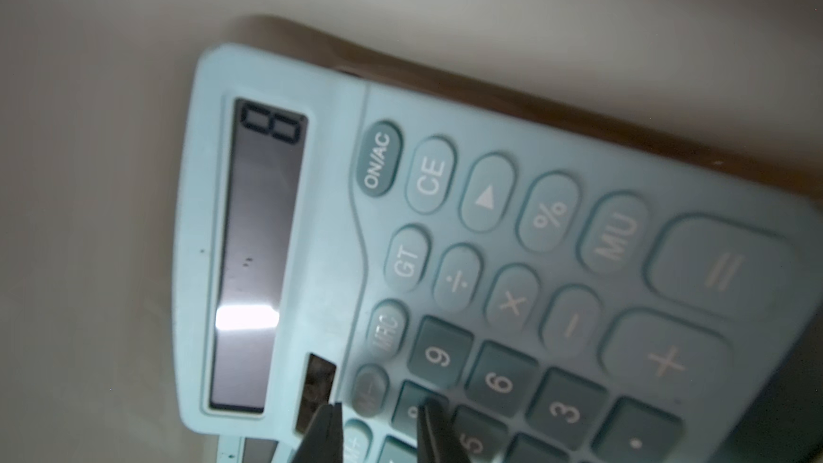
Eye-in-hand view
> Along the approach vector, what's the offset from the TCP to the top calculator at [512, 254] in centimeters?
0.7
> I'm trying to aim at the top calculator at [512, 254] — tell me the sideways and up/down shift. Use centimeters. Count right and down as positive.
[+3.1, -5.0]
